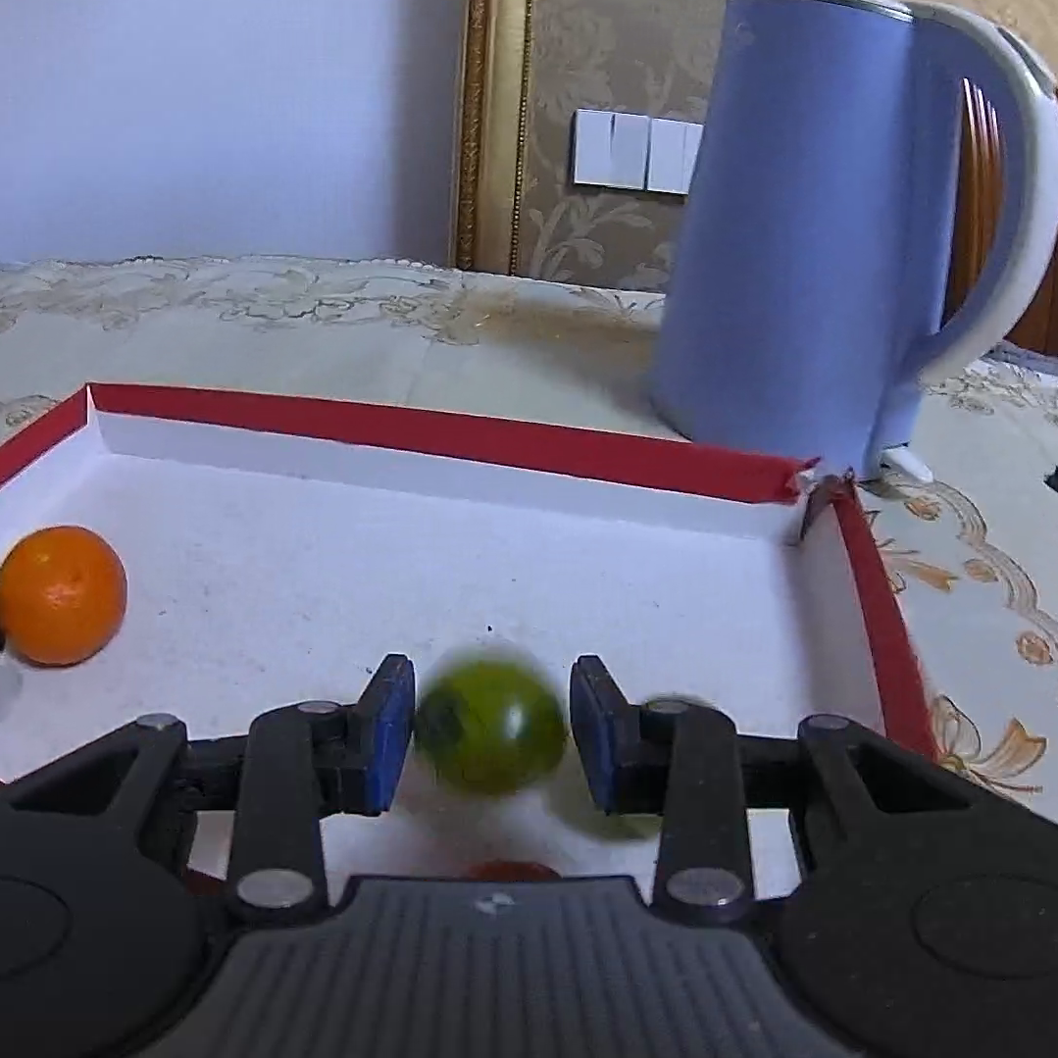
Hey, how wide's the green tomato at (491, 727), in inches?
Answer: In reality, the green tomato at (491, 727) is 1.1 inches wide.
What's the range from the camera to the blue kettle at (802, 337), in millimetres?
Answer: The distance from the camera to the blue kettle at (802, 337) is 297 millimetres.
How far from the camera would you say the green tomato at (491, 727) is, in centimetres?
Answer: The range from the camera to the green tomato at (491, 727) is 13.5 centimetres.
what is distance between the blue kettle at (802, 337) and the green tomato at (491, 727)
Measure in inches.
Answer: Measured point to point, the blue kettle at (802, 337) and the green tomato at (491, 727) are 9.5 inches apart.
